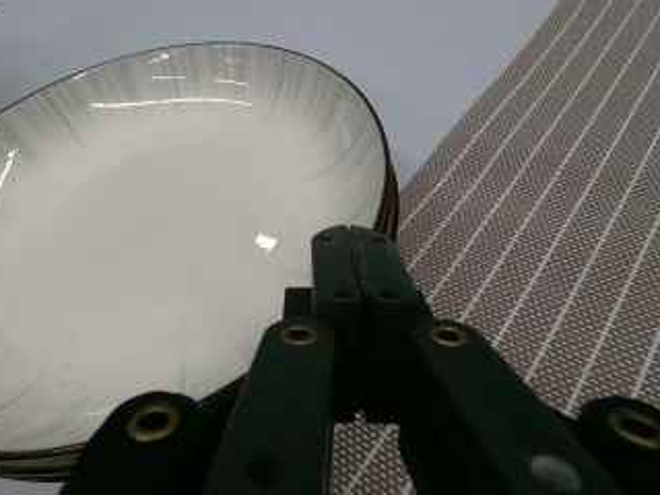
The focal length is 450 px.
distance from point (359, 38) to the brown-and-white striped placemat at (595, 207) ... 17.8 cm
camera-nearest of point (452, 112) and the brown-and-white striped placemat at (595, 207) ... the brown-and-white striped placemat at (595, 207)
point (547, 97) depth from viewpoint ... 21.9 cm
